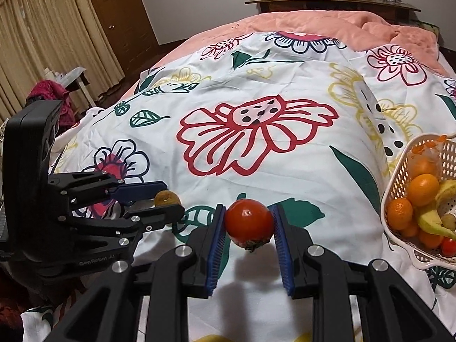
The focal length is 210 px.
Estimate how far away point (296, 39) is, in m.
0.494
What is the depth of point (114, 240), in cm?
11.4
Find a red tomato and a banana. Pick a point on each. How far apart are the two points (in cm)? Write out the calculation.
Red tomato: at (248, 222), depth ≈ 10.7 cm
Banana: at (428, 218), depth ≈ 18.0 cm
Difference across the image ≈ 21.8 cm
Depth difference = 18.0 − 10.7 = 7.3 cm
Straight-line distance = √(difference across the image² + depth difference²) = √(21.8² + 7.3²) = 23.0 cm
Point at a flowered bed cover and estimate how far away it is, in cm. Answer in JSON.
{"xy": [306, 123], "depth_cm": 24.5}
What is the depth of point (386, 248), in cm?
17.6
